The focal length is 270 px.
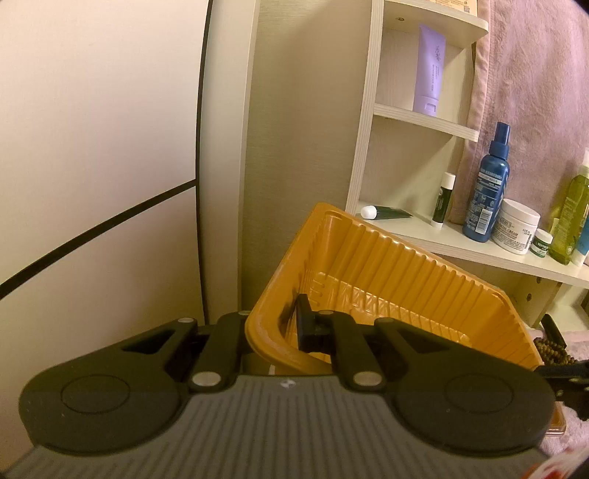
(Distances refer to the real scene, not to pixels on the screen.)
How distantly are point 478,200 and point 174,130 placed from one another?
1.247 ft

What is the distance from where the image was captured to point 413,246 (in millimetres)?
251

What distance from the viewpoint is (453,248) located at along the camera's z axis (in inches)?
10.82

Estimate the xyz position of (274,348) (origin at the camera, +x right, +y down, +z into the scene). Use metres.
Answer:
(-0.005, 0.042, 0.093)

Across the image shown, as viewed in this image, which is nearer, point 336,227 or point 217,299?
point 336,227

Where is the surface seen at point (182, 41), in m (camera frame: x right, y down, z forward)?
(-0.124, -0.226, 0.250)

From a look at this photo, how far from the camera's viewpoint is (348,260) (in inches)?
10.57

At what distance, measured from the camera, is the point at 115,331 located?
0.827ft

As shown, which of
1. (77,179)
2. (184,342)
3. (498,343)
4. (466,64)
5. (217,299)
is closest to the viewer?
(184,342)

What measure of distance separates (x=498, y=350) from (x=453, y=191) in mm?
214

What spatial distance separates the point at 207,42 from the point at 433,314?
438mm

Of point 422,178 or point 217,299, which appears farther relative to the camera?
point 217,299

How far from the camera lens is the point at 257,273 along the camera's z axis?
479 millimetres

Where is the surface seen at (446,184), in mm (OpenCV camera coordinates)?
(194, -60, 292)

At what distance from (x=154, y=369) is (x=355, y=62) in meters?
0.372

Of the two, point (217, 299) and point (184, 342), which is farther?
point (217, 299)

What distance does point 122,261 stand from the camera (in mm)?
256

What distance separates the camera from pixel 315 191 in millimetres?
394

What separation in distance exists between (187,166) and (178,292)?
0.181 m

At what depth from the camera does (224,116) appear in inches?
13.14

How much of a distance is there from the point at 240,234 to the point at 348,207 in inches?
7.44

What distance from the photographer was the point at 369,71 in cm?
22.4

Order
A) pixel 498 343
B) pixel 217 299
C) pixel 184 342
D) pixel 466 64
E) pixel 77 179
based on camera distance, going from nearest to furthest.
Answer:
pixel 184 342 < pixel 77 179 < pixel 498 343 < pixel 466 64 < pixel 217 299
